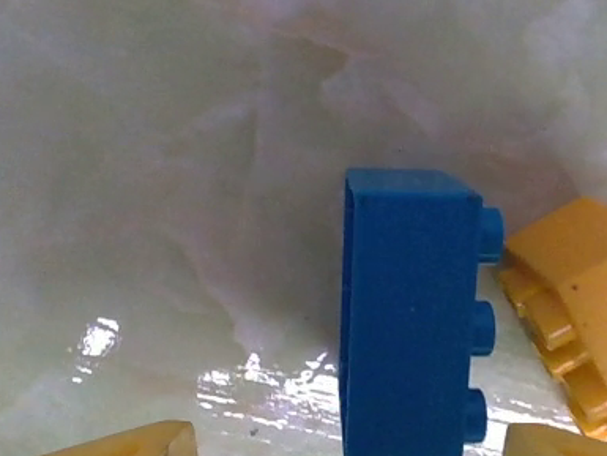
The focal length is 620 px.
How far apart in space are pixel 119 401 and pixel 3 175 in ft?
0.168

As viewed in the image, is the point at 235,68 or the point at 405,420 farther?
the point at 235,68

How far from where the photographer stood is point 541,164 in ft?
0.396

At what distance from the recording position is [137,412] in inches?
5.24

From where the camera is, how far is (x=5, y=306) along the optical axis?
0.129m

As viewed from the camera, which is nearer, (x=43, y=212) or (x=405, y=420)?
(x=405, y=420)

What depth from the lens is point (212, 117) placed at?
12.0cm

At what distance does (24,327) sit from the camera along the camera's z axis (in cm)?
13.0

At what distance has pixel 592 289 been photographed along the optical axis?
9.4 cm

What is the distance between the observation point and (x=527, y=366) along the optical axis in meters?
0.129

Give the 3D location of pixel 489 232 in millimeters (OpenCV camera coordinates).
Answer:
(29, 1, 95)

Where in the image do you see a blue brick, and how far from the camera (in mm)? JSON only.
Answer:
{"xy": [413, 347], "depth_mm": 95}

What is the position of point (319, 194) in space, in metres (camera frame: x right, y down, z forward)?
(0.003, -0.007, 0.123)

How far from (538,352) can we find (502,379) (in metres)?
0.011

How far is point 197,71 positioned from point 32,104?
32mm

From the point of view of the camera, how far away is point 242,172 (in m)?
0.122

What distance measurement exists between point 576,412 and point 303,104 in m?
0.078
